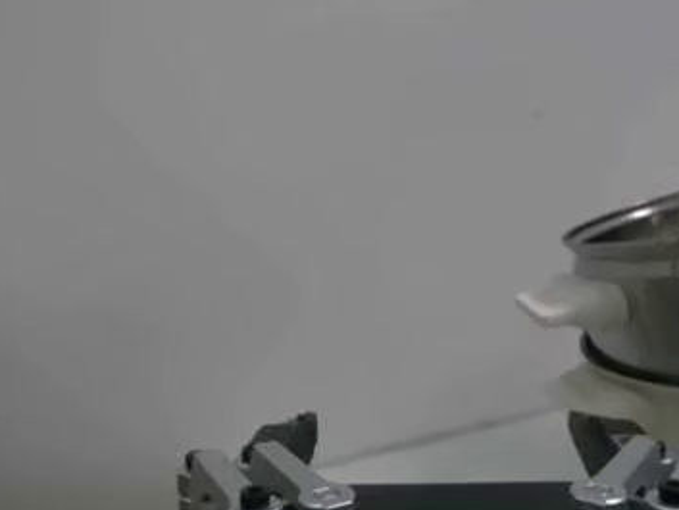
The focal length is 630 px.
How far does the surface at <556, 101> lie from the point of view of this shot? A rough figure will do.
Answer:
Estimated at 26 inches.
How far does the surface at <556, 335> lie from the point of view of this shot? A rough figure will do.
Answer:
Estimated at 27 inches.
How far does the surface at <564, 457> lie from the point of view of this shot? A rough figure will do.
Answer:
Estimated at 22 inches.
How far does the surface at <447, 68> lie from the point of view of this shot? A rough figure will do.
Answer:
Estimated at 26 inches.
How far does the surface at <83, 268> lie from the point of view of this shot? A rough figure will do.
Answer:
Estimated at 28 inches.
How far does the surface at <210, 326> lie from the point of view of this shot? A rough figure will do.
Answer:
Estimated at 28 inches.
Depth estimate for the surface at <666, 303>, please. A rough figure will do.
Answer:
Maybe 11 inches.
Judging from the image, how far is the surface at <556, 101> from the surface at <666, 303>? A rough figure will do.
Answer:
~17 inches
